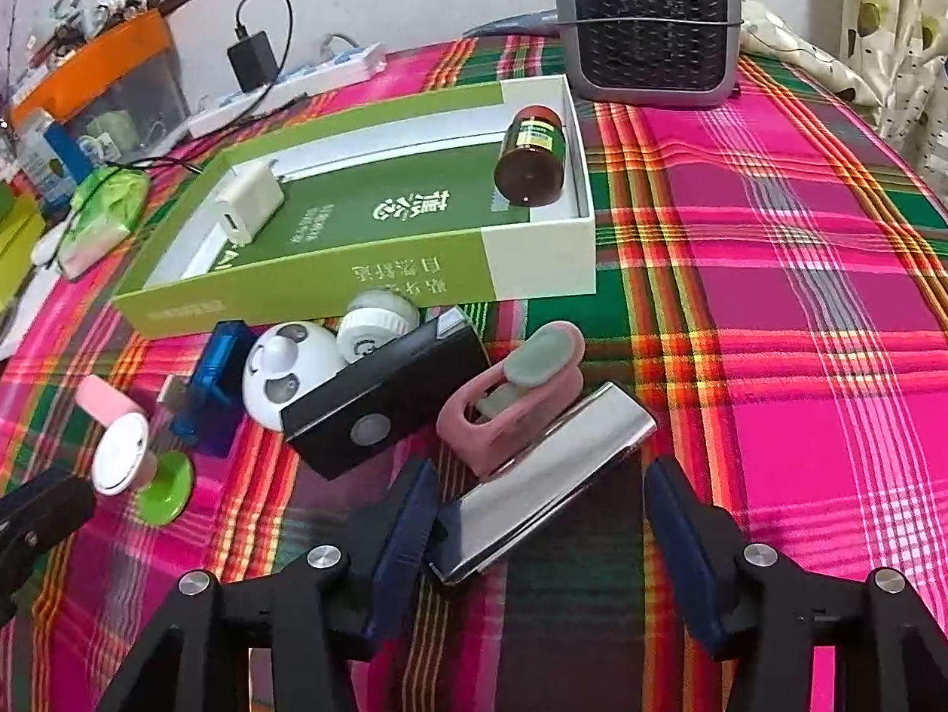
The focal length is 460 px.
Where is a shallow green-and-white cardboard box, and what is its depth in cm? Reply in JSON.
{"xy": [541, 265], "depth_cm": 16.0}
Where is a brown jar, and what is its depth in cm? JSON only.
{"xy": [533, 156], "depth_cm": 18.6}
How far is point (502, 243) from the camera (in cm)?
15.1
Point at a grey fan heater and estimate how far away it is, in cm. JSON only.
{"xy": [646, 24], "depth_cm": 22.4}
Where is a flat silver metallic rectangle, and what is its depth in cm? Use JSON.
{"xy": [548, 484], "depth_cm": 12.0}
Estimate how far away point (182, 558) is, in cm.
11.7
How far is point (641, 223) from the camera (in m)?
0.20
